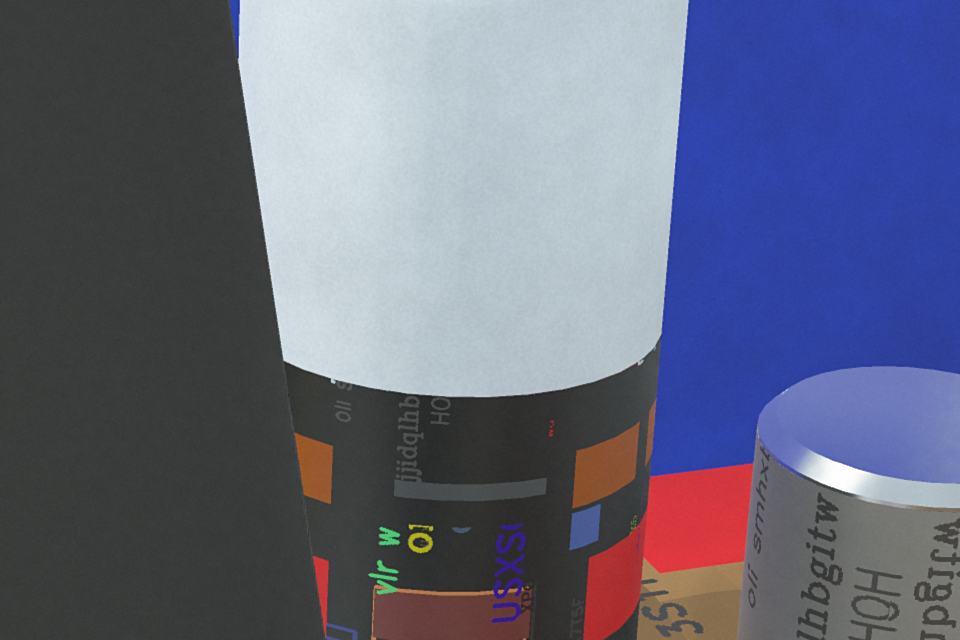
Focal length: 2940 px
- nearest to cam (point x=110, y=320|point x=606, y=613): point x=110, y=320
- nearest to cam (point x=848, y=499|point x=726, y=150): point x=848, y=499
- nearest to cam (point x=24, y=325|point x=424, y=583): point x=24, y=325
